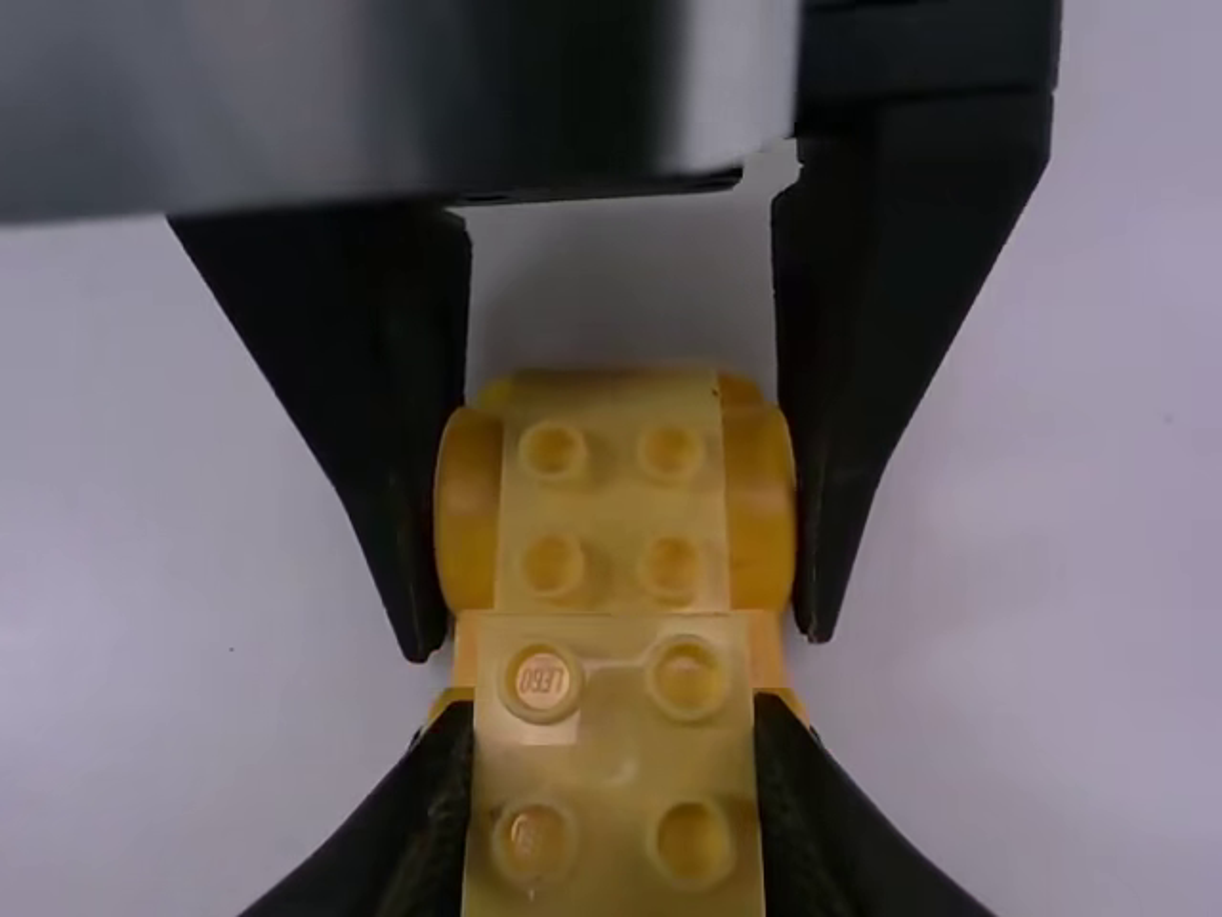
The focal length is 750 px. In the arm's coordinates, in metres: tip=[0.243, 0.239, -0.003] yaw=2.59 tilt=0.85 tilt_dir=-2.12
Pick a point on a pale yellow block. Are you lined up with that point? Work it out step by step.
Pale yellow block: pixel (611, 774)
Where the gripper would land, going straight down: (618, 742)
Error right in the image ~ 0.000 m
Error up in the image ~ -0.004 m
Image right, in the arm's axes = (cos(yaw), sin(yaw)) = (cos(2.59), sin(2.59)) = (-0.852, 0.524)
Image up, in the arm's axes = (-sin(yaw), cos(yaw)) = (-0.524, -0.852)
Move = error right * image right + error up * image up = 0.000 * (-0.852, 0.524) + (-0.004) * (-0.524, -0.852) = (0.002, 0.003) m
Target = tip + move = (0.243, 0.239) + (0.002, 0.003) = (0.245, 0.242) m
Distance to move = sqrt(0.002**2 + 0.003**2) = 0.004 m
Lined up (within 0.02 m)? 0.004 < 0.02, so yes
